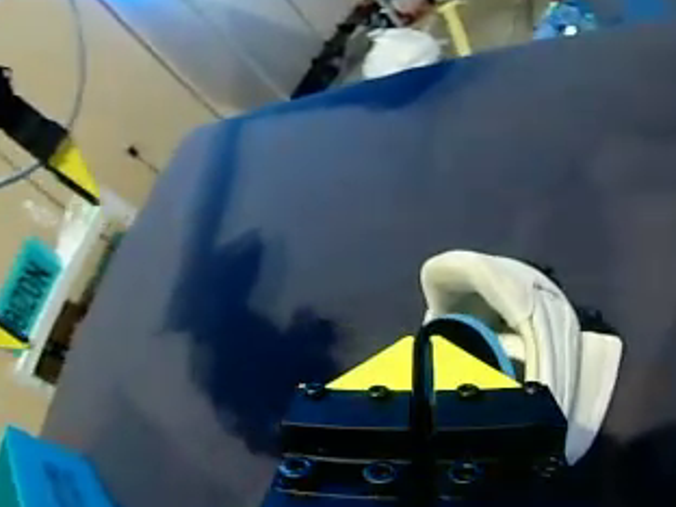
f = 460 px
For this image, determine the depth of the spot at (399, 321).
(A) 13.6 inches (B) 8.0 inches (C) 23.3 inches
Answer: (A)
For this image, determine the depth of the spot at (330, 362).
(A) 14.7 inches (B) 23.0 inches
Answer: (A)
For this image, determine the depth of the spot at (274, 113).
(A) 56.7 inches (B) 28.1 inches (C) 114.6 inches
Answer: (B)
For this image, determine the depth of the spot at (89, 427).
(A) 50.1 inches (B) 11.7 inches (C) 24.2 inches
Answer: (C)
For this image, determine the depth of the spot at (401, 133).
(A) 18.2 inches (B) 10.4 inches
Answer: (A)
